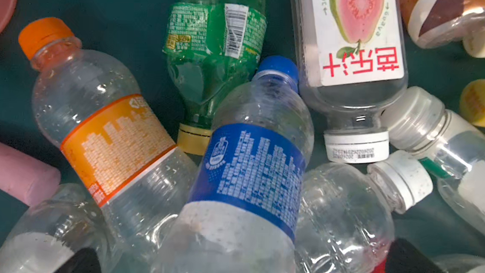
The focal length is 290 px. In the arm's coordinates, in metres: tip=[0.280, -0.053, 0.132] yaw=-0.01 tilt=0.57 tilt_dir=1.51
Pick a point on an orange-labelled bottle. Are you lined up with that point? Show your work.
Orange-labelled bottle: pixel (107, 131)
Where the gripper would land: (233, 238)
Gap right in the image ≈ -0.068 m
Gap up in the image ≈ 0.039 m
Image right, in the arm's axes = (cos(yaw), sin(yaw)) = (cos(-0.01), sin(-0.01)) = (1.000, -0.010)
Image up, in the arm's axes = (-sin(yaw), cos(yaw)) = (0.010, 1.000)
Move = gap right × image right + gap up × image up = -0.068 × (1.000, -0.010) + 0.039 × (0.010, 1.000) = (-0.068, 0.040) m
Goal = tip + move = (0.280, -0.053) + (-0.068, 0.040) = (0.212, -0.013) m
Distance to move = √((-0.068)² + 0.040²) = 0.079 m
Lined up (within 0.02 m)? 0.079 ≥ 0.02, so no
